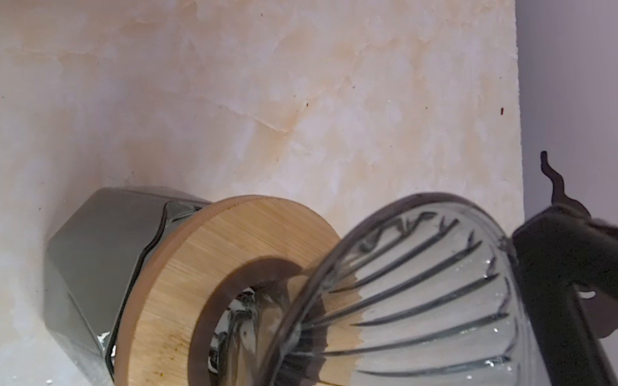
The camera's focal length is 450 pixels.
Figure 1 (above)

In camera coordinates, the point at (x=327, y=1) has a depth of thirty-one centimetres.
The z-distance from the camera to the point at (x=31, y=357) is twenty centimetres.
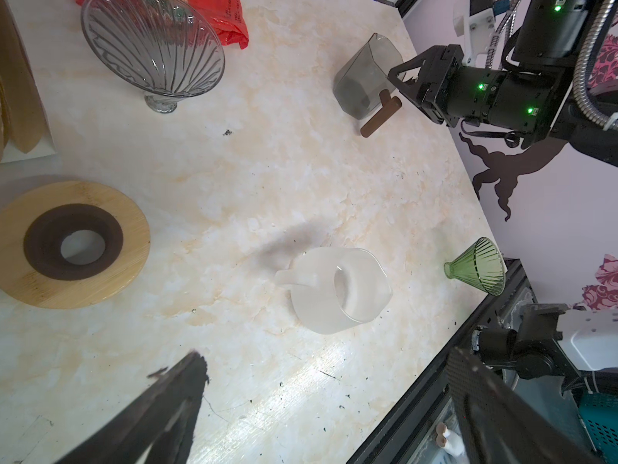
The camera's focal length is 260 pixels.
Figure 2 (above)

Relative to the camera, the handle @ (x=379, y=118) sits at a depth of forty-two centimetres.
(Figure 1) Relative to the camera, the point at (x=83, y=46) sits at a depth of twenty centimetres.
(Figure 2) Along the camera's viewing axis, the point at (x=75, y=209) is twenty-three centimetres out.
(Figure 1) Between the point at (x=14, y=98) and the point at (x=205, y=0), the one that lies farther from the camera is the point at (x=205, y=0).
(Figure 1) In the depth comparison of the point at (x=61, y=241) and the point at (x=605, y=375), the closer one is the point at (x=605, y=375).
